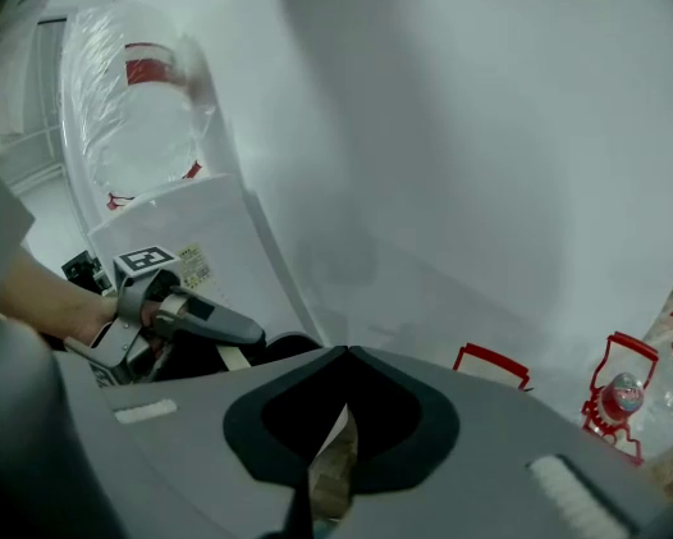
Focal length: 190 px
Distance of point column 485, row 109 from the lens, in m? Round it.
About 0.14 m.
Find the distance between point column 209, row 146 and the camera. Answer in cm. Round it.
About 33 cm.
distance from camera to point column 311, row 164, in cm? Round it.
29 cm, roughly.
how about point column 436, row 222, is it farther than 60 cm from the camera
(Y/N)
N
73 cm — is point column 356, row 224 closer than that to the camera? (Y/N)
Y
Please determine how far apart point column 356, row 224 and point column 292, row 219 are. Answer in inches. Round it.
My estimate is 5 in.
